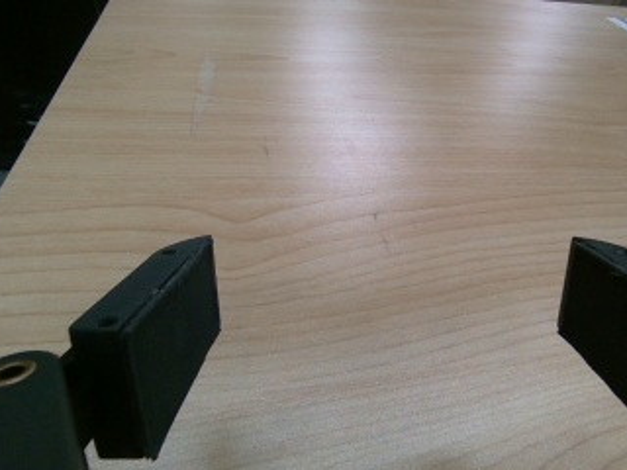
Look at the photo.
real distance the spot at [390, 312] to the spot at [418, 333]: 0.012 m.
closer to camera (the spot at [461, 435] vs the spot at [559, 343]): The spot at [461, 435].
camera range to the spot at [381, 425]: 0.121 m.
3D dist the spot at [345, 65] to the spot at [559, 343]: 0.224 m.
the spot at [181, 263] vs the spot at [418, 333] closest: The spot at [181, 263].
the spot at [390, 312] depth (from camera): 0.149 m.
the spot at [345, 65] range from camera: 0.291 m.
